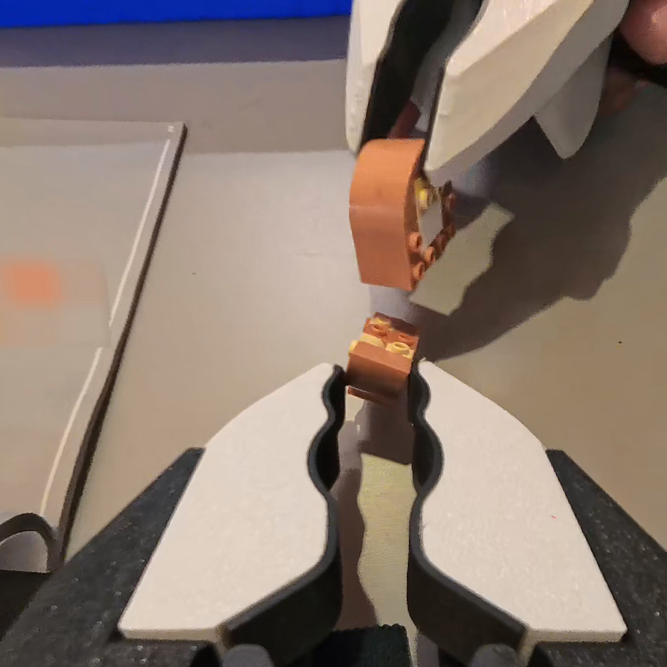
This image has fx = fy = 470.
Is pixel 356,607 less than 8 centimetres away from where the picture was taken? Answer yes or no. no
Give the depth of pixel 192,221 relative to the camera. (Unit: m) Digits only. 0.219
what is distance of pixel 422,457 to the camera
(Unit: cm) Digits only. 9.6
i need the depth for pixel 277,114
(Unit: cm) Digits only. 24.6
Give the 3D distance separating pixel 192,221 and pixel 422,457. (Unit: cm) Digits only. 16.2
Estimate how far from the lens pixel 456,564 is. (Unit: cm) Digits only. 6.5
